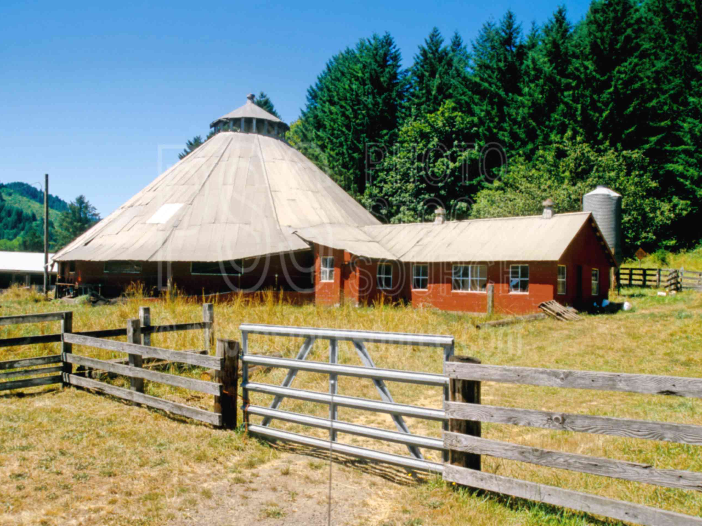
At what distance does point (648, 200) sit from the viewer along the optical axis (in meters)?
33.0

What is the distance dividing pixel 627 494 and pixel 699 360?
8.19 meters

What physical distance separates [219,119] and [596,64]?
28.1 meters

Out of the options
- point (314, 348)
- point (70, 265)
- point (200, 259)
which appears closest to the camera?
point (314, 348)

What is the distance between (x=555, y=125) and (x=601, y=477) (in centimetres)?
3717

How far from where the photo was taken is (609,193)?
29247mm

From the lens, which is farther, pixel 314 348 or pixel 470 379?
pixel 314 348

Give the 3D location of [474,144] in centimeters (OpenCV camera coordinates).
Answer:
(998, -958, 4113)

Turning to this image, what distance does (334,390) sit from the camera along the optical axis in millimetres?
5485

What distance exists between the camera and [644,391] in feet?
12.7

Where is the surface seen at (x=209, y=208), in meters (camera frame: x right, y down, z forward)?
(-7.79, -3.01, 27.53)

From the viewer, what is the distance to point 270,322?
13.1 m

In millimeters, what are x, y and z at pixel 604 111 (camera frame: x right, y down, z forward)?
(17971, -10789, 36456)

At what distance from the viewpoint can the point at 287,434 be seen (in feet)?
18.8

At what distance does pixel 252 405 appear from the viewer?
6325 millimetres

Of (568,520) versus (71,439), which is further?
(71,439)

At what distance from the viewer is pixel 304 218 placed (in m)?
27.9

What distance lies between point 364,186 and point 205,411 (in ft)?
130

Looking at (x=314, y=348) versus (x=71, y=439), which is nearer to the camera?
(x=71, y=439)

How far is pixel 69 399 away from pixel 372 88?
40.8 m

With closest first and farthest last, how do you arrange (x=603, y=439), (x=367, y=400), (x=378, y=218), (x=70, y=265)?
(x=367, y=400), (x=603, y=439), (x=70, y=265), (x=378, y=218)

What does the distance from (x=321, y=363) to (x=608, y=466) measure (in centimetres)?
280

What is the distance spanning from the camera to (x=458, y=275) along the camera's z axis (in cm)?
2319
